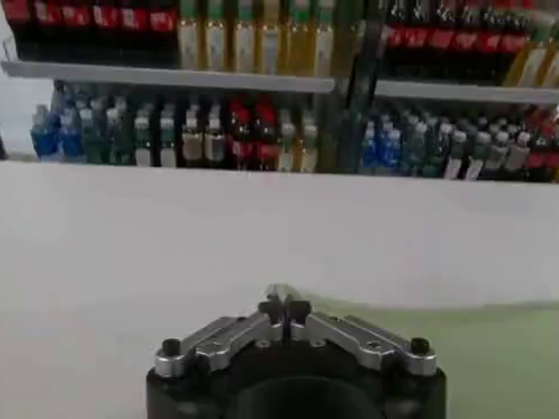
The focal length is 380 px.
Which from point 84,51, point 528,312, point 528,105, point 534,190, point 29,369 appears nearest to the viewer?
point 29,369

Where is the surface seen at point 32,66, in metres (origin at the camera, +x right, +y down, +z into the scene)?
(-0.640, -0.370, 0.939)

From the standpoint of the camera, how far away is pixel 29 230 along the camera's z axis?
30.4cm

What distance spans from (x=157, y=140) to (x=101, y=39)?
0.992 feet

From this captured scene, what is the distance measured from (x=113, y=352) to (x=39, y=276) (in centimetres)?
9.4

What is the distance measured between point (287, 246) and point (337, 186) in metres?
0.126

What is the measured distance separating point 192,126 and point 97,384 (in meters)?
0.969

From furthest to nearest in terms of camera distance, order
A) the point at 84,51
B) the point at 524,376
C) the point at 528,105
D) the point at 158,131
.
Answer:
1. the point at 528,105
2. the point at 158,131
3. the point at 84,51
4. the point at 524,376

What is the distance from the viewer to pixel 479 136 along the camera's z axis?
1.232 m

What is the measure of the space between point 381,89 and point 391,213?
0.829m

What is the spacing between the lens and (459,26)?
1067 millimetres

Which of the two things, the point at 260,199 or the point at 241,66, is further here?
the point at 241,66

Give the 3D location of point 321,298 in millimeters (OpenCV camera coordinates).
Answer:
(30, 66, 277)

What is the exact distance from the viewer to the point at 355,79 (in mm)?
988

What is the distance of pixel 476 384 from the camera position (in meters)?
0.234

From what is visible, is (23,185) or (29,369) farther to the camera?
(23,185)

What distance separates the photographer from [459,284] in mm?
307

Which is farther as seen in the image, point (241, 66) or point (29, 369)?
point (241, 66)

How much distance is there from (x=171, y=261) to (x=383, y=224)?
0.201 m

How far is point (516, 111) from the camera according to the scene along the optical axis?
138.2 cm

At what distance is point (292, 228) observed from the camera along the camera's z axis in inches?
13.58

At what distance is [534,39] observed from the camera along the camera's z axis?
109.9 centimetres

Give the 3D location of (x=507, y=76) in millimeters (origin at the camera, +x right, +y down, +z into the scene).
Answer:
(684, -399, 1164)
